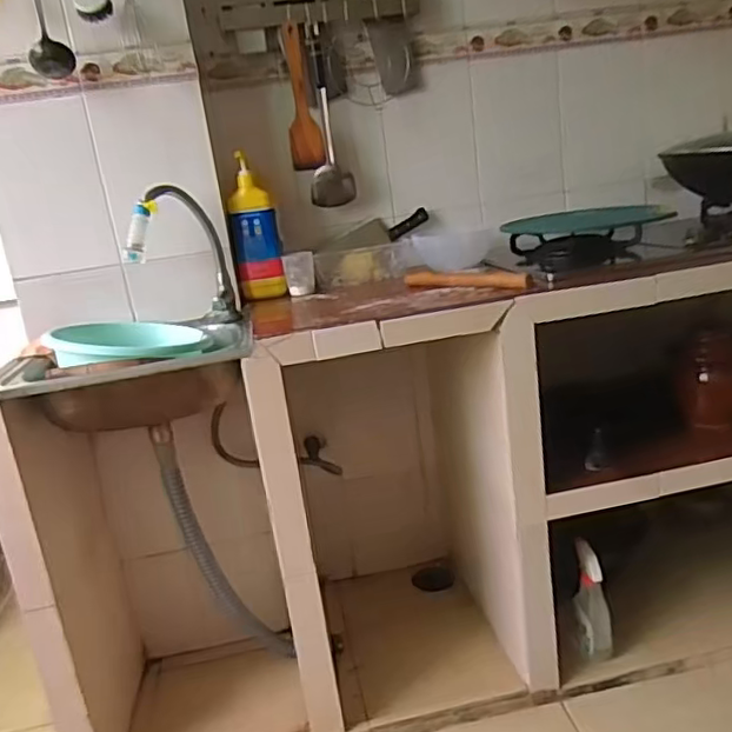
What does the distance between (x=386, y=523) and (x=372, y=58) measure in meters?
1.095

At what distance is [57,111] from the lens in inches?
48.18

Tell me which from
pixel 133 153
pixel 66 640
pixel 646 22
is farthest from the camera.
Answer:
pixel 646 22

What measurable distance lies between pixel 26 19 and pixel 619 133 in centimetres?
125.9

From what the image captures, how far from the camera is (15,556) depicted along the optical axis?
3.488 feet

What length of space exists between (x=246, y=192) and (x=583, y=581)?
99.9cm

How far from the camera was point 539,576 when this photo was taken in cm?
123.5

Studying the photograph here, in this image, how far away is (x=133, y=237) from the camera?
1.188 m

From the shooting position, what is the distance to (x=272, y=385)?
41.38 inches

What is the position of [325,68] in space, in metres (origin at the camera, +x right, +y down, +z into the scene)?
(-0.082, -0.601, 1.390)

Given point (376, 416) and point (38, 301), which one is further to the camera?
point (376, 416)

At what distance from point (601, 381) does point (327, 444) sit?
65.5cm

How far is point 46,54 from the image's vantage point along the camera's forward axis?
44.78 inches

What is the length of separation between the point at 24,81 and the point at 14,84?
0.053 ft

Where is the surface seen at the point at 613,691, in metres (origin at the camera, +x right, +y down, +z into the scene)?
(0.466, 0.612, 1.293)

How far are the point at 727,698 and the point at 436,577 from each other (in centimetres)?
66.1

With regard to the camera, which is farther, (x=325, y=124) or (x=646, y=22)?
(x=646, y=22)

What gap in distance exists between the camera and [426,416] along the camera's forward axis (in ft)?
5.569

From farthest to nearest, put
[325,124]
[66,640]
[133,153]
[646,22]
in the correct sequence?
[646,22]
[325,124]
[133,153]
[66,640]

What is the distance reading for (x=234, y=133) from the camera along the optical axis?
144.4 cm

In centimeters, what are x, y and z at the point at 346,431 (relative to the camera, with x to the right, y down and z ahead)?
(-4.7, 15.9, 167.5)

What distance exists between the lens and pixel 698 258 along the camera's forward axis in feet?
4.211

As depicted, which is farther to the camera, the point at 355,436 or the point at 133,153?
the point at 355,436
